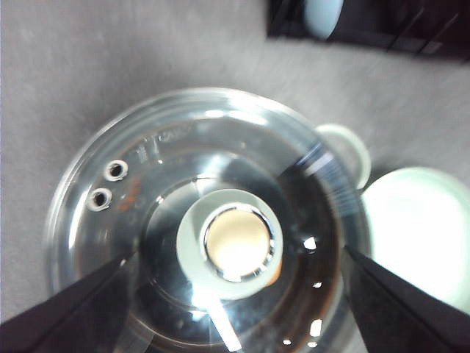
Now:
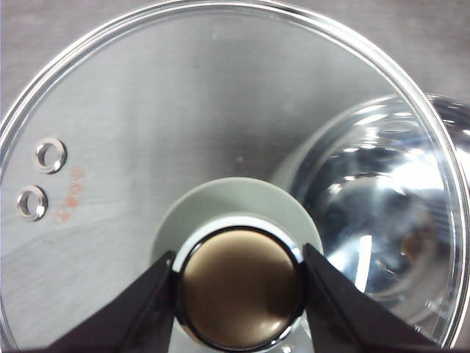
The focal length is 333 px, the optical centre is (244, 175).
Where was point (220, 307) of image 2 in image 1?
moved
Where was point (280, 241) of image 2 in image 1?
moved
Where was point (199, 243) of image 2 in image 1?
moved
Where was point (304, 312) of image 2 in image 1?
on the gripper
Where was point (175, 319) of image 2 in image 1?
on the gripper
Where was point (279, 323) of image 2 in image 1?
moved
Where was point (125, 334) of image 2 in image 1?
on the gripper
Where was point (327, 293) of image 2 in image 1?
on the gripper
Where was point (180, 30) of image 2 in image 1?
out of view
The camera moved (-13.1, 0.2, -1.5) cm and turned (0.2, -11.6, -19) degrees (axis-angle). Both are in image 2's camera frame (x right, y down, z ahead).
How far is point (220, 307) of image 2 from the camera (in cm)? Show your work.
In image 1: it moved, so can't triangulate
Depth ≈ 10.2 cm
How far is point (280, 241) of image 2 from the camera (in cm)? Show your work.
In image 1: it moved, so can't triangulate
Depth ≈ 10.7 cm
